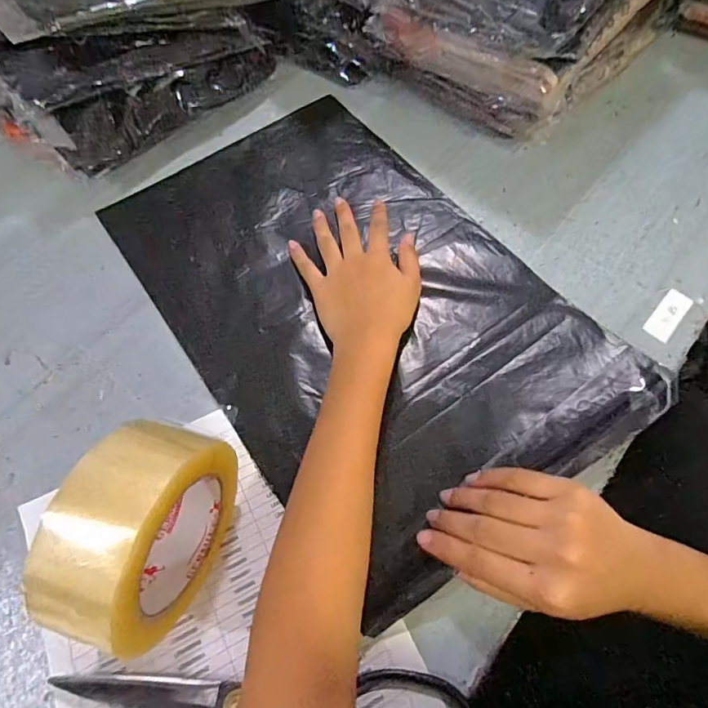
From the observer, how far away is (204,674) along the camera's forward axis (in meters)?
0.295

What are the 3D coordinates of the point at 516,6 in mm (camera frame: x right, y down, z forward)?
(128, -272, 372)

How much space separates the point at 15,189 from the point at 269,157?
0.249 m

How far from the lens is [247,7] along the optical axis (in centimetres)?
48.1

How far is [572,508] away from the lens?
10.29 inches

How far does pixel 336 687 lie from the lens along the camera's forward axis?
234mm

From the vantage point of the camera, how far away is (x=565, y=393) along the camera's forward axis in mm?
352

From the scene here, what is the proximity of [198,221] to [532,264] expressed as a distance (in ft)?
1.016

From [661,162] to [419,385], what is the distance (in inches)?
13.27

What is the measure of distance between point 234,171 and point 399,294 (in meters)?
0.234

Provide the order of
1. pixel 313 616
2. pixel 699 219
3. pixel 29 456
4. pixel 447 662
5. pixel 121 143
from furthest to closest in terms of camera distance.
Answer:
pixel 121 143 > pixel 699 219 > pixel 29 456 > pixel 447 662 > pixel 313 616

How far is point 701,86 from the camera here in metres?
0.498

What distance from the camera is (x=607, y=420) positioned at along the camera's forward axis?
329 millimetres

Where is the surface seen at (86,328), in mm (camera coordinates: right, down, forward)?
(-228, -22, 413)

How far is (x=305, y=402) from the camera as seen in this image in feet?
1.207

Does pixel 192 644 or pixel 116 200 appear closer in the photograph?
pixel 192 644

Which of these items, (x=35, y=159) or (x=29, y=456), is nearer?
(x=29, y=456)

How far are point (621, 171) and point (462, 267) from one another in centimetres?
19.6

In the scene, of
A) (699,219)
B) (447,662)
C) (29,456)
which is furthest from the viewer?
(699,219)

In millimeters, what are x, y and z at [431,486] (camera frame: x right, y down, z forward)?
(55, 94, 334)

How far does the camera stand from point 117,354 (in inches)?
15.74

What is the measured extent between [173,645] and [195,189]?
38.8 cm

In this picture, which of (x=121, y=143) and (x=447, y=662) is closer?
(x=447, y=662)
